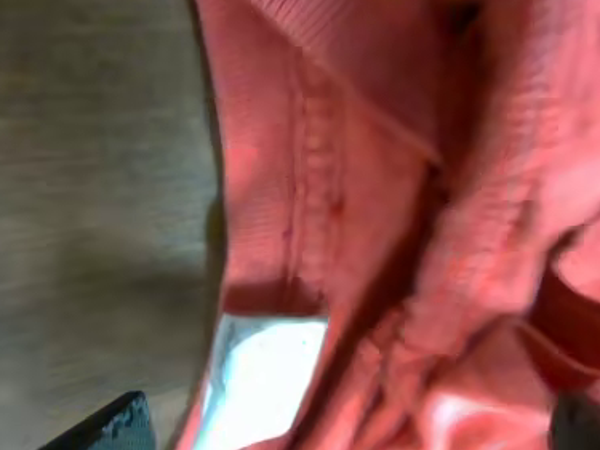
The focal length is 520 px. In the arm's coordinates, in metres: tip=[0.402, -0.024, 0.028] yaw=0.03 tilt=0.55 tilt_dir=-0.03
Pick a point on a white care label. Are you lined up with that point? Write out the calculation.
White care label: pixel (266, 346)
Going straight down, the gripper lands at: (295, 345)
Error right in the picture ≈ -0.007 m
Error up in the picture ≈ 0.002 m
Picture right, in the arm's axes = (cos(yaw), sin(yaw)) = (cos(0.03), sin(0.03)) = (1.000, 0.030)
Picture up, in the arm's axes = (-sin(yaw), cos(yaw)) = (-0.030, 1.000)
Move = error right · picture right + error up · picture up = -0.007 · (1.000, 0.030) + 0.002 · (-0.030, 1.000) = (-0.007, 0.002) m
New position = tip + move = (0.402, -0.024) + (-0.007, 0.002) = (0.395, -0.022) m
Distance to move = √((-0.007)² + 0.002²) = 0.007 m
Lined up (within 0.02 m)? 0.007 < 0.02, so yes
